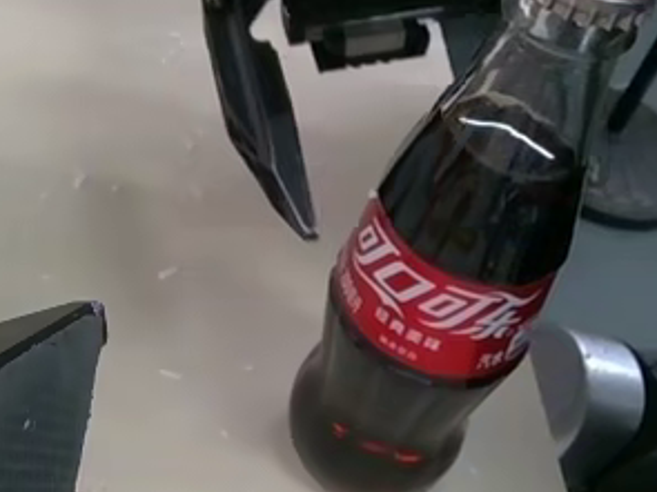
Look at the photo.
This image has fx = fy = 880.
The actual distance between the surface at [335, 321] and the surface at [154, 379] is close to 81 millimeters.
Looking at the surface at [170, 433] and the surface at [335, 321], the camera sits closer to the surface at [335, 321].
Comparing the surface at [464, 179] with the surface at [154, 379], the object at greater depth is the surface at [154, 379].
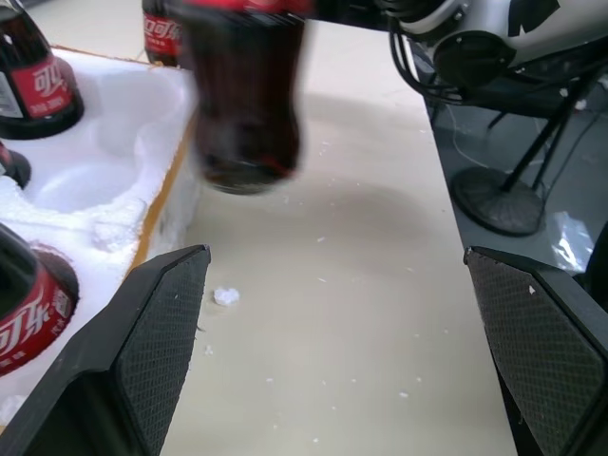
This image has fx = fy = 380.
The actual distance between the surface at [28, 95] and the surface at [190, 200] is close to 124 millimeters.
